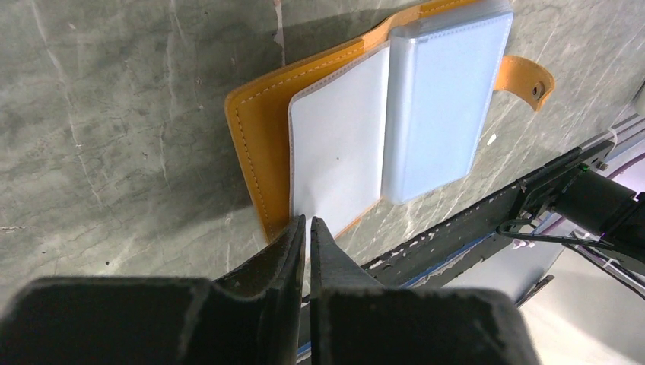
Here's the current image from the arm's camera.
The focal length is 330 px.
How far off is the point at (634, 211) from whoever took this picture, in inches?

About 13.2 in.

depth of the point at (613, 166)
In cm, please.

About 51.9 cm.

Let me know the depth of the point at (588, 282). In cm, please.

About 86.7 cm.

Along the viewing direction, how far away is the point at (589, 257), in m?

About 0.647 m.

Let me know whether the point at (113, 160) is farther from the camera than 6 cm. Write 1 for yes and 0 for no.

1

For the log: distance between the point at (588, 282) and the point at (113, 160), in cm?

About 112.2 cm.

